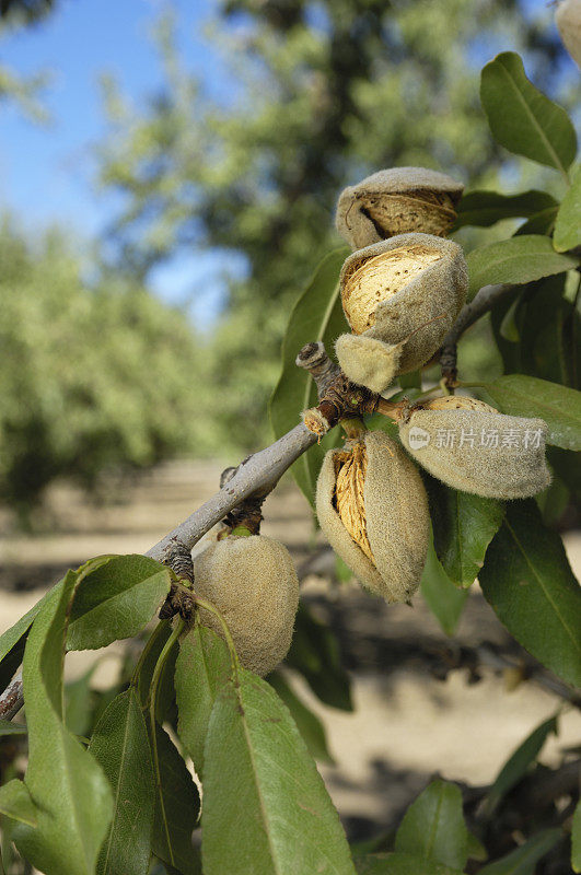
[request] To grasp the tree branch at (255, 464), what opening width is needed?
[reply] 0.9cm
[request] wondering how long the leaf stem at (161, 666) is
[reply] 2.7cm
[request] how long is the tan almond kernel at (352, 494) actually, not in the image
[reply] 2.8cm
[request] What would a ruler say the unripe green almond at (375, 514) is, lengthwise?
[reply] 3.9cm
[request] What would you say the width of the unripe green almond at (375, 514) is?
[reply] 2.6cm
[request] Estimate, in the real 3D scene, the distance from the tan almond kernel at (352, 494) to the unripe green almond at (375, 514).
[reply] 1.1cm
